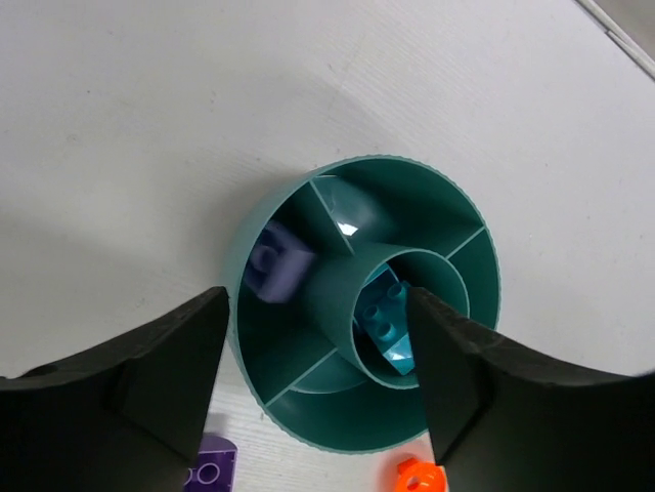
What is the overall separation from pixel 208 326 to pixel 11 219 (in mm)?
164

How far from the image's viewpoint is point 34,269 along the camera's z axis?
0.723 ft

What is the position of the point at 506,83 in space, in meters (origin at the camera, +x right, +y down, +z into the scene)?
(0.148, -0.142, 0.335)

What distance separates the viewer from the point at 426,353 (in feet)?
0.397

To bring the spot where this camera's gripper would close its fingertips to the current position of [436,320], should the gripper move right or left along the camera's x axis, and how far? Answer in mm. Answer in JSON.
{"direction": "right", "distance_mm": 34}

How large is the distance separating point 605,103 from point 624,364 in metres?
0.272

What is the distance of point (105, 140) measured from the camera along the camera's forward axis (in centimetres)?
22.9

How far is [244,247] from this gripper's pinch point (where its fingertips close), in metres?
0.050

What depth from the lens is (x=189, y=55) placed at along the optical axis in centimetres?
24.2

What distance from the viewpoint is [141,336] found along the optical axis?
0.096 metres

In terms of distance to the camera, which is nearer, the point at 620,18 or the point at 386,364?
the point at 386,364

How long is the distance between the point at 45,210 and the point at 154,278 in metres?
0.068

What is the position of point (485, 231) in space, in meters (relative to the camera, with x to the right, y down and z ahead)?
(0.084, -0.011, 0.216)

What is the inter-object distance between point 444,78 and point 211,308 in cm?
27.0

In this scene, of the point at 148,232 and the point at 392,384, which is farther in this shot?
the point at 148,232

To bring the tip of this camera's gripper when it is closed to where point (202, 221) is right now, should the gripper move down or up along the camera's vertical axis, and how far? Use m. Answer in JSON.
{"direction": "up", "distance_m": 0.035}

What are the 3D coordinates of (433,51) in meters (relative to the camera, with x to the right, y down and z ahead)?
(0.079, -0.154, 0.306)

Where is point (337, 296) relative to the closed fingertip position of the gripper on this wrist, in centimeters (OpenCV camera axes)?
(0.9, 0.4, 2.8)

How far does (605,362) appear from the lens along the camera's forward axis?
1.355ft

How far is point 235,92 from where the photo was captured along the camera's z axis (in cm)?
25.4

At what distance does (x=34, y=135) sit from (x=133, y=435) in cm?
20.7

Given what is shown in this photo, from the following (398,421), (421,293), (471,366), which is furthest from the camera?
(398,421)

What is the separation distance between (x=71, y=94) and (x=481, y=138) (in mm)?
291

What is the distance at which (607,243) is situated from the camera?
0.400m

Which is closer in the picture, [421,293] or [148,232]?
[421,293]

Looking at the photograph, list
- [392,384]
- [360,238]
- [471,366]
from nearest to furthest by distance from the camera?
[471,366] → [392,384] → [360,238]

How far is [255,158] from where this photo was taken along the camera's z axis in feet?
0.857
